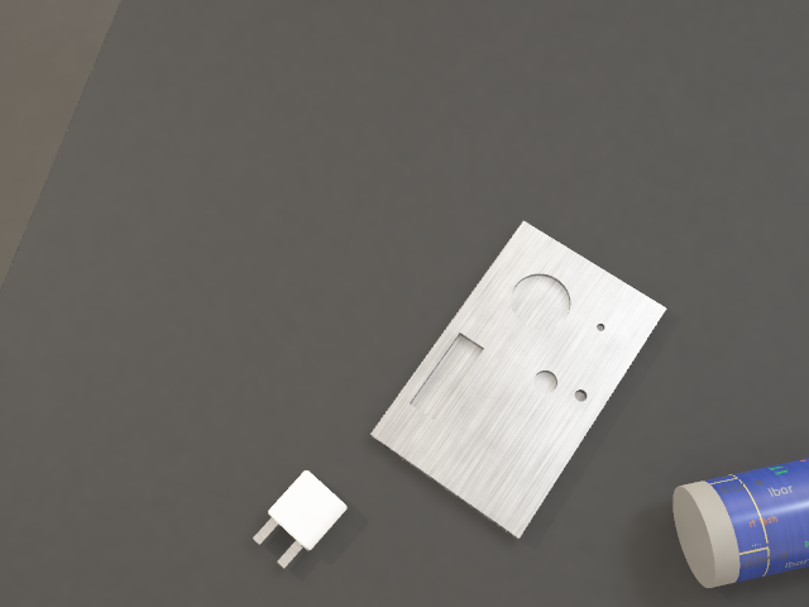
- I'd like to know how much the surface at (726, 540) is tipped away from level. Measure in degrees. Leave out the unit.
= 13
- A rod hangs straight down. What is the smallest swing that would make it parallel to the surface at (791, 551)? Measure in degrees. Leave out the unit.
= 48
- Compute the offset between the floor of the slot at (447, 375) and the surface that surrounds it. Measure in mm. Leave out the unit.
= 6
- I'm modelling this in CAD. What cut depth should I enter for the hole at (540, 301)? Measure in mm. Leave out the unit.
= 4
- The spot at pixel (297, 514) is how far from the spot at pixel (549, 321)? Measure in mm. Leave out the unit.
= 216
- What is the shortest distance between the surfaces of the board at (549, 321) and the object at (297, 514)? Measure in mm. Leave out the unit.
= 45
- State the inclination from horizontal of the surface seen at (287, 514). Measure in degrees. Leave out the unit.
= 0
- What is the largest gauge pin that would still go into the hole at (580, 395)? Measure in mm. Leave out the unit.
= 8
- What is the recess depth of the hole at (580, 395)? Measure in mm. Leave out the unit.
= 7
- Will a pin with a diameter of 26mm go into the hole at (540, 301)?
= yes
